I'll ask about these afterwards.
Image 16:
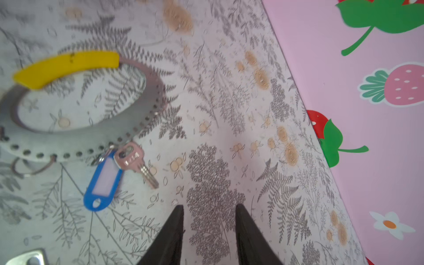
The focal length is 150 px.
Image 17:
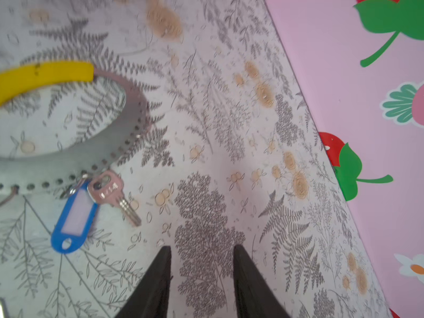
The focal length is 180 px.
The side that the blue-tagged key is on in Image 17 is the left.
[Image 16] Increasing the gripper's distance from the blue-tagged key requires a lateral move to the right.
